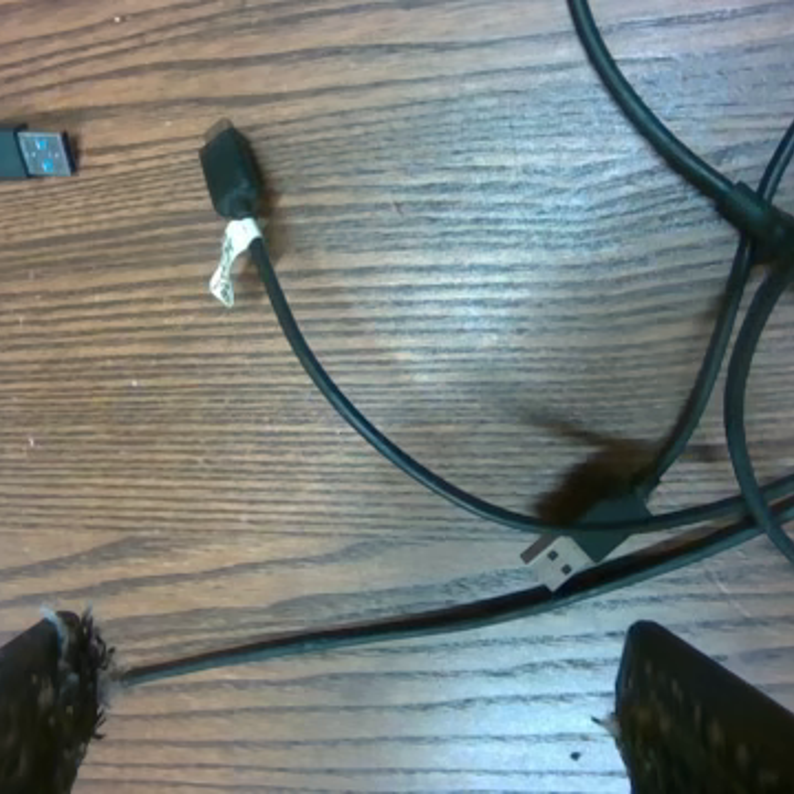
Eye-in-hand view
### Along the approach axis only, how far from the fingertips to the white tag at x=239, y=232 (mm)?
About 101 mm.

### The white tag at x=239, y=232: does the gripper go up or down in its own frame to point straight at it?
Up.

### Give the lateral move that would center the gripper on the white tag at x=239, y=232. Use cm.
3.2 cm to the left.

